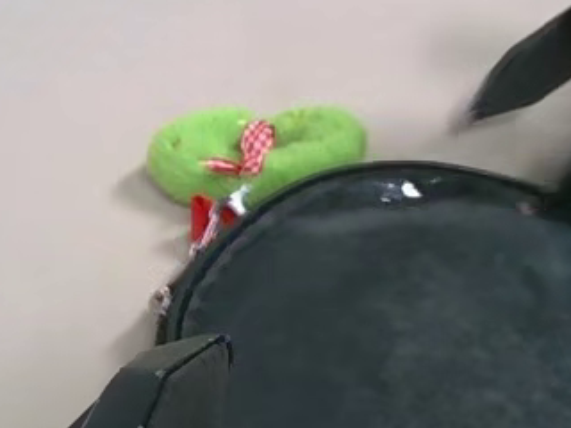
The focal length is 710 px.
### Is the spot at column 375, row 257 nearer than 30 centimetres to the camera or not?
Yes.

### If I drew a straight line from the spot at column 334, row 316 to the spot at column 566, row 54, how long would it be? A rough figure will do. Reply in plain English.
About 15 centimetres, straight-line.

### For the log: distance between the spot at column 495, row 375 and the spot at column 455, row 220? A rough figure will do. Reply in plain English.
Best guess: 7 centimetres.

